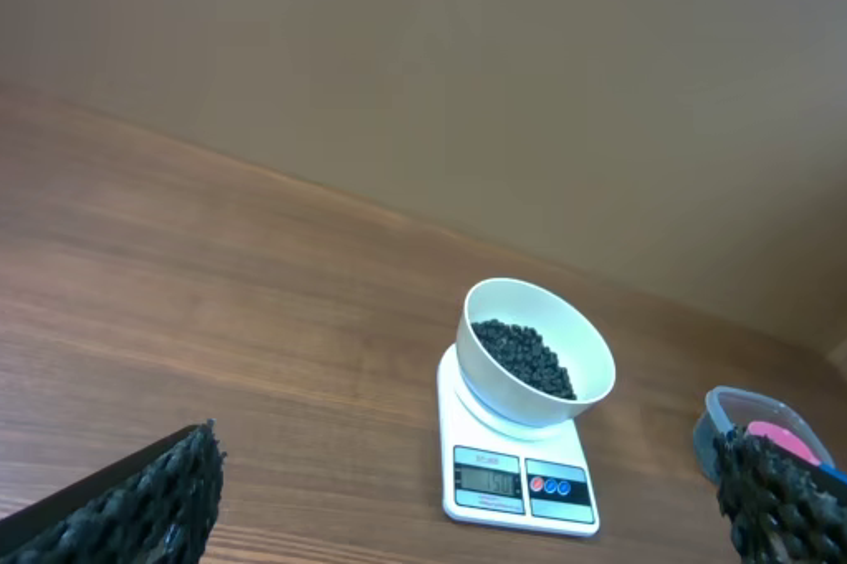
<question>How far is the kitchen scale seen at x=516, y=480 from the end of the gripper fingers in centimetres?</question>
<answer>It's 42.2 cm.</answer>
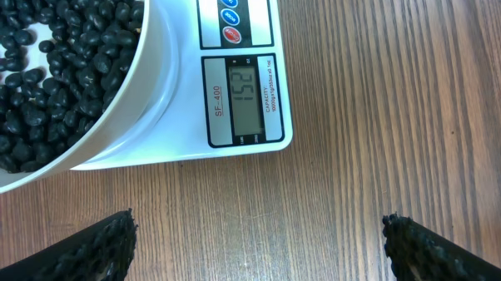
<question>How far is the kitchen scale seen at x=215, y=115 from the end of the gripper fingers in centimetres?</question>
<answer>It's 11.7 cm.</answer>
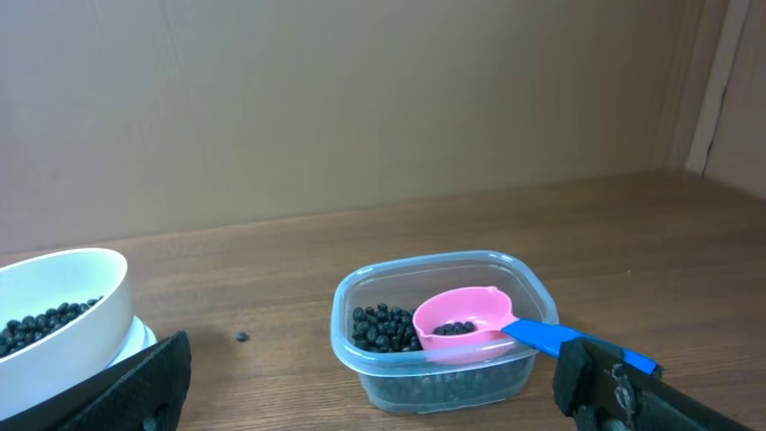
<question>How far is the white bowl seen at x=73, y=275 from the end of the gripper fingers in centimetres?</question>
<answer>It's 40.3 cm.</answer>
